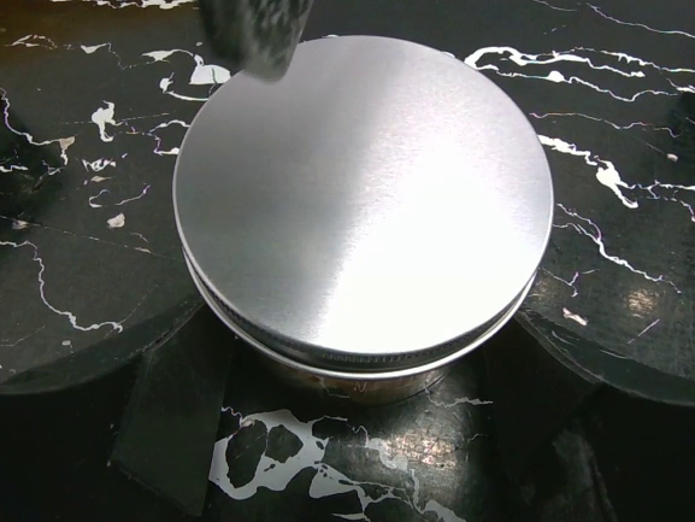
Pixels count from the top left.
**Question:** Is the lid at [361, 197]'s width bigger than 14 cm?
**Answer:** No.

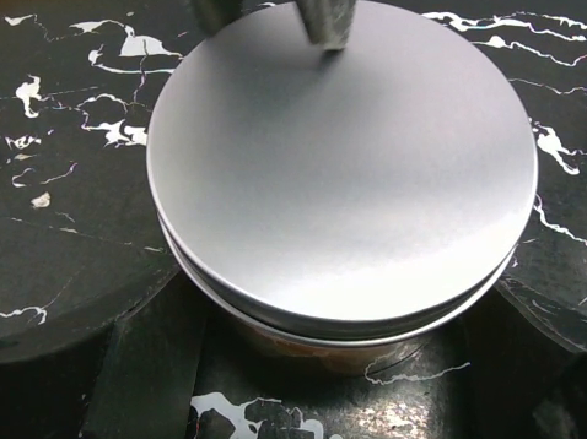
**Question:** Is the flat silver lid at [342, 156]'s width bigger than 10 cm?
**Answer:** No.

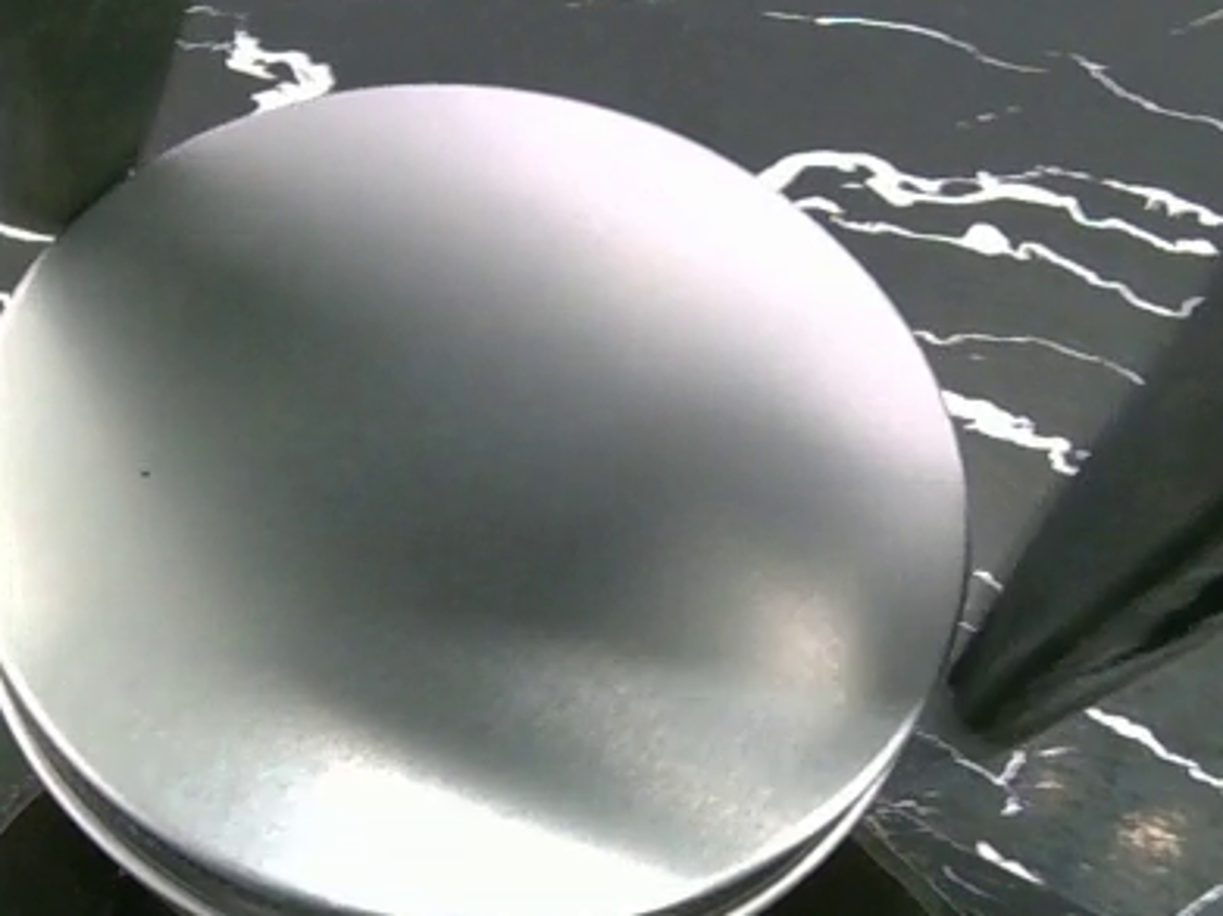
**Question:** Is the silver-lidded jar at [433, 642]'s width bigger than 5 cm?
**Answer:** Yes.

